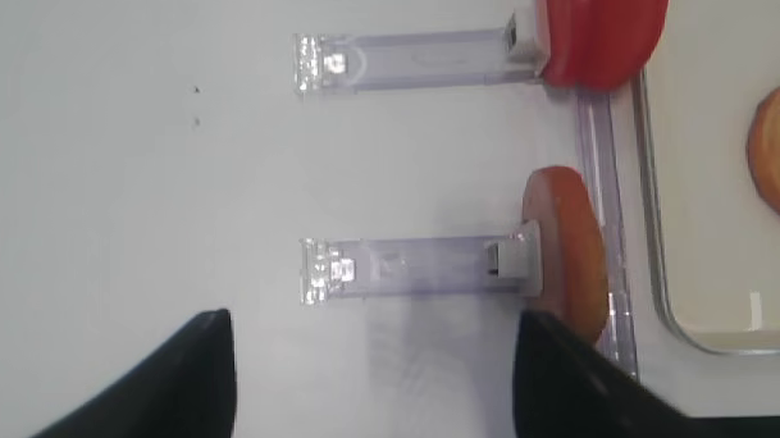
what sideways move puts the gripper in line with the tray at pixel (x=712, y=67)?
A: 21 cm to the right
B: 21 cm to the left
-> A
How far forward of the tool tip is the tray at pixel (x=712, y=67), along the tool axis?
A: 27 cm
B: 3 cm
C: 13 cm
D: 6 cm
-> A
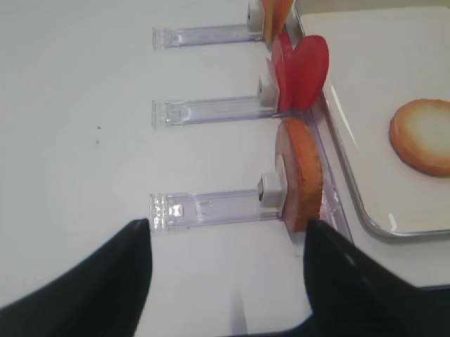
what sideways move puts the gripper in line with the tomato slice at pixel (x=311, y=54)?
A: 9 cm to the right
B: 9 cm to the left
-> A
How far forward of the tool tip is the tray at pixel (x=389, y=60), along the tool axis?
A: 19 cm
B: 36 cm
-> B
